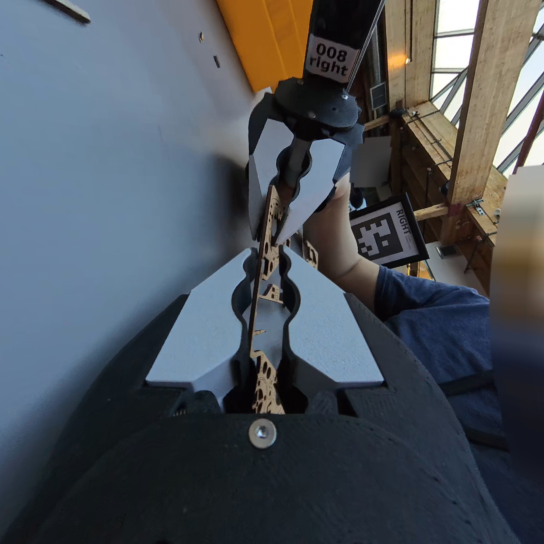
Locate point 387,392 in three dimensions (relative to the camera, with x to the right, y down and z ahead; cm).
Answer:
(3.0, 3.1, 6.2)

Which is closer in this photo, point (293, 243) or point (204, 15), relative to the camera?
point (204, 15)

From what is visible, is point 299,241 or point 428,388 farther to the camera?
point 299,241

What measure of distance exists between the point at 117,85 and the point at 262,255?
106 millimetres

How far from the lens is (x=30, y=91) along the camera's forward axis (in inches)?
2.91

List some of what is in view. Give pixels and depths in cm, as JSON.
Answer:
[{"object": "blue sleeve", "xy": [429, 323], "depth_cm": 37.1}]

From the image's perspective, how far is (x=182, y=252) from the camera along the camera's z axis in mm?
124

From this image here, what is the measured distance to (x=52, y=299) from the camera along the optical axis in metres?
0.068

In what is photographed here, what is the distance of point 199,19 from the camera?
208 mm

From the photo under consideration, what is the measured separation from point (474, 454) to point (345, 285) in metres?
0.270

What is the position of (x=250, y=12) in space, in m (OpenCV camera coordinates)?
(-0.023, -0.288, 0.258)

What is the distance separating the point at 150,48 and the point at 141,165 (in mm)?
84

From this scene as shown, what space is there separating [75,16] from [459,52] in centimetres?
771.6

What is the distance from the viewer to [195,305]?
90mm

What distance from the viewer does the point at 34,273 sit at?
0.216ft

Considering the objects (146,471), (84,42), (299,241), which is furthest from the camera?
(299,241)

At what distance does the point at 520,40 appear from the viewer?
9.362ft

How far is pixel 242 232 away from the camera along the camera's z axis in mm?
201
